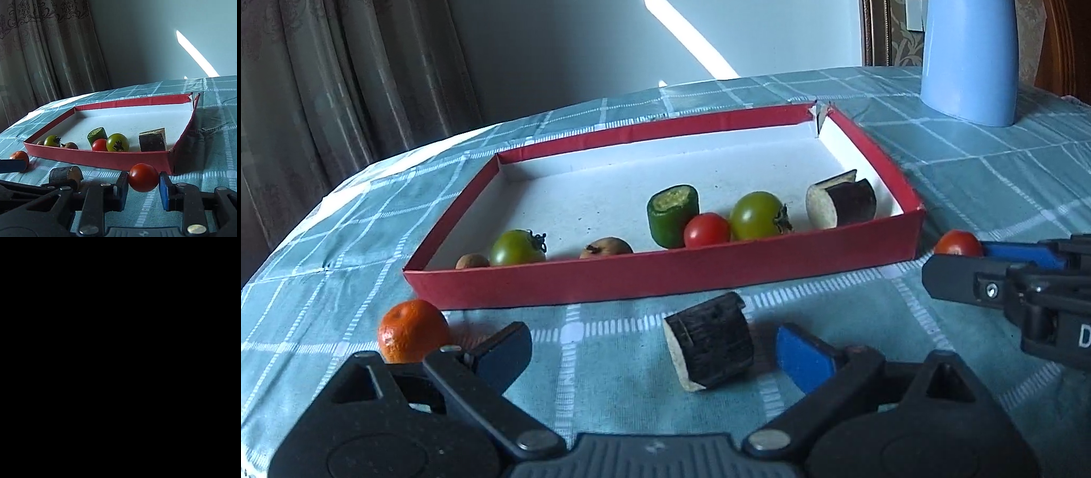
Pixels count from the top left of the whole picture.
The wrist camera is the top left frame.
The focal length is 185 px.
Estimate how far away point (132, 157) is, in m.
0.213
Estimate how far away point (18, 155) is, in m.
0.289
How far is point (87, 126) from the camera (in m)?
0.410
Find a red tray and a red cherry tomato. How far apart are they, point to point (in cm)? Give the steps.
Red tray: pixel (120, 159), depth ≈ 22.2 cm
Red cherry tomato: pixel (143, 177), depth ≈ 12.8 cm
Difference across the image ≈ 2.8 cm
Depth difference = 22.2 - 12.8 = 9.4 cm
Distance = √(difference across the image² + depth difference²) = √(2.8² + 9.4²) = 9.8 cm
